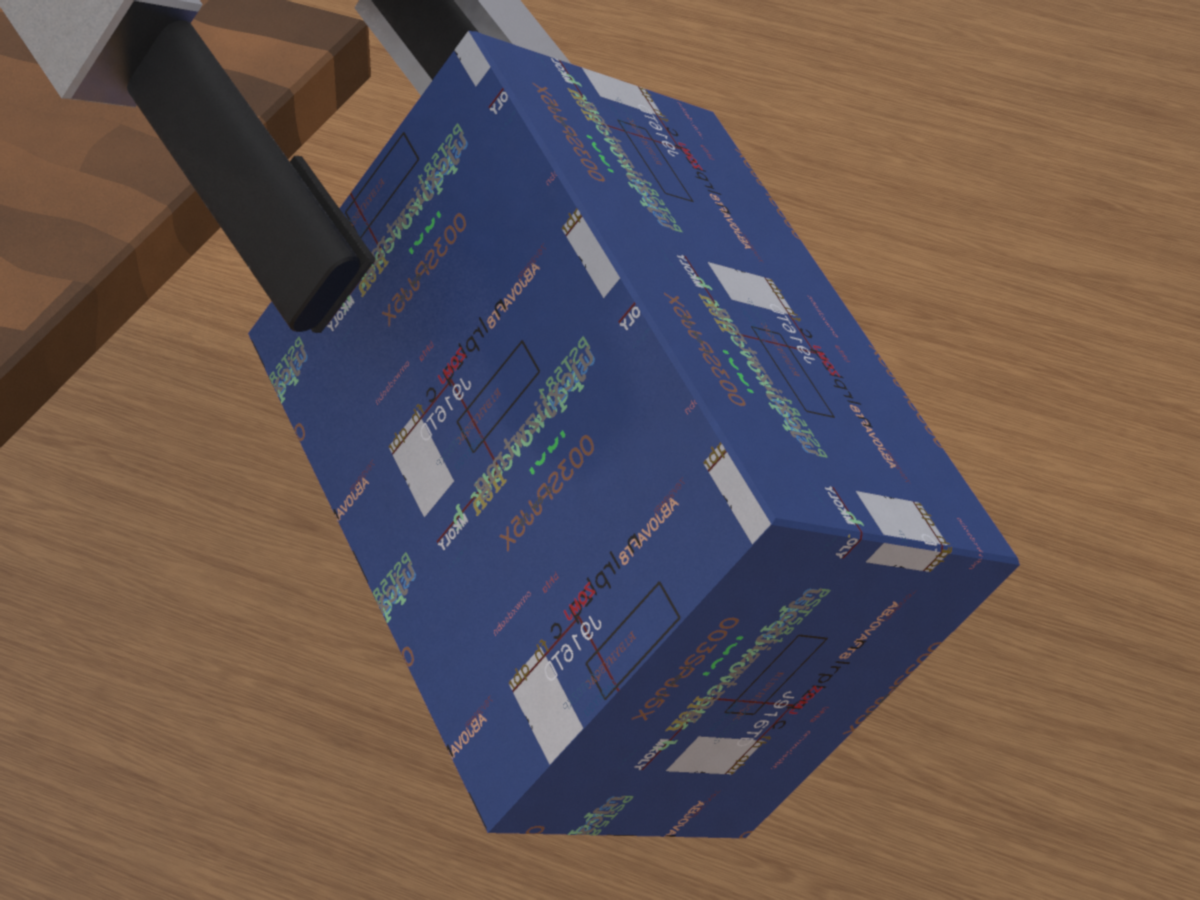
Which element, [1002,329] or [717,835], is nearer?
[717,835]

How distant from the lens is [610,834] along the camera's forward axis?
41.9cm

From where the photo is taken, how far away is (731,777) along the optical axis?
16.63 inches

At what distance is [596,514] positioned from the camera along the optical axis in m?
0.390

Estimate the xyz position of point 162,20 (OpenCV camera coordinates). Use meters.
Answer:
(-0.078, -0.077, 0.429)

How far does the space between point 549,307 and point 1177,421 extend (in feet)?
4.642

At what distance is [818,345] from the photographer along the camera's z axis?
1.383 ft

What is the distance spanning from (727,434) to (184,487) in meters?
1.342

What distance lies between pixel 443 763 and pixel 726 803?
1075mm

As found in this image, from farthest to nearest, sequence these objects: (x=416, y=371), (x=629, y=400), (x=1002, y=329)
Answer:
1. (x=1002, y=329)
2. (x=416, y=371)
3. (x=629, y=400)

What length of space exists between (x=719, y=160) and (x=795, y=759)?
0.376 ft

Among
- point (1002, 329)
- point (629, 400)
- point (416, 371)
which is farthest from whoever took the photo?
point (1002, 329)

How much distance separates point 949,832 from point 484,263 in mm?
1095

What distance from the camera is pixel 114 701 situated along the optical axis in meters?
1.525

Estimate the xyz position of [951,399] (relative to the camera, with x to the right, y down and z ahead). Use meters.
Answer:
(0.259, -0.037, 1.767)

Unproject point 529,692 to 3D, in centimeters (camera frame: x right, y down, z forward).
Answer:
(-1.2, 4.0, 39.6)

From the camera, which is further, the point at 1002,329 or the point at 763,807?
the point at 1002,329

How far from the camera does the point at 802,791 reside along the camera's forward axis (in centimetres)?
147.7

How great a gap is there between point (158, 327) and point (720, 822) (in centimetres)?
143.7

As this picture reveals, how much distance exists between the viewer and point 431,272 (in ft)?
1.403

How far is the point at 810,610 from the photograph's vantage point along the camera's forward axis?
38.9 cm

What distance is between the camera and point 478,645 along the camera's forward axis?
1.333 feet

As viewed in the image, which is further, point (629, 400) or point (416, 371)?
point (416, 371)
